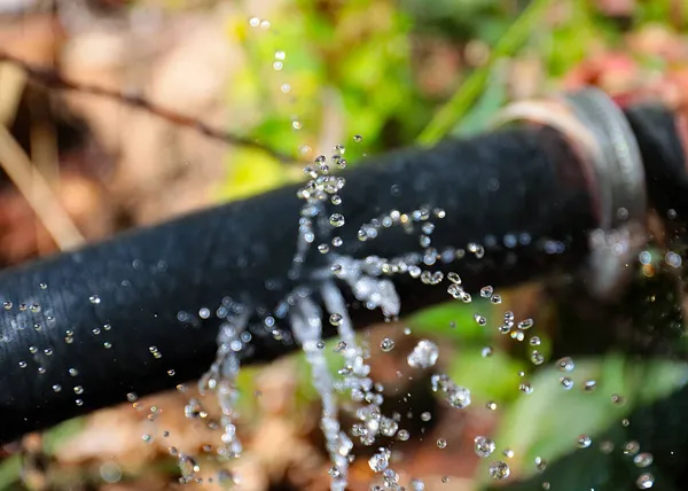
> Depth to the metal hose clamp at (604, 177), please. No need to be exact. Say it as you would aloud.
seventeen centimetres
